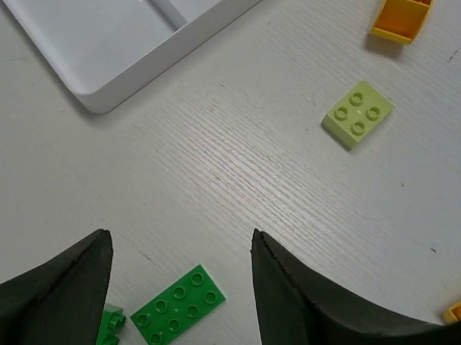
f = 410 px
Prompt: When swapping the small green brick located at (x=356, y=115) and the small dark green lego located at (x=112, y=318), which object travels toward the right of the frame: the small green brick located at (x=356, y=115) or the small dark green lego located at (x=112, y=318)?
Response: The small dark green lego

Prompt: Does dragging the small dark green lego located at (x=112, y=318) leftward take it away from the middle of the image?
Response: Yes

Prompt: To reach the small green brick located at (x=356, y=115) from the image centre, should the gripper move towards or away from the image's left edge?
Response: Away from

